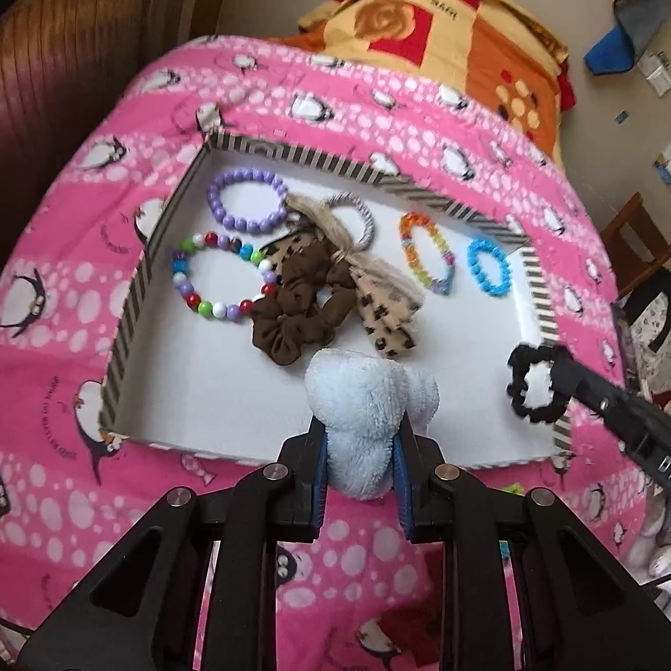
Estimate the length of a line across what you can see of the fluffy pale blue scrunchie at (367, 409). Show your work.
Physical size ≈ 4.7 cm
Edge pixels: (343, 494), (380, 356)
Size in pixels = √((380 − 343)² + (494 − 356)²) = 143 px
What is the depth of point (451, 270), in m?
0.270
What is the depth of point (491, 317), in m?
0.279
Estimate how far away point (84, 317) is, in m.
0.146
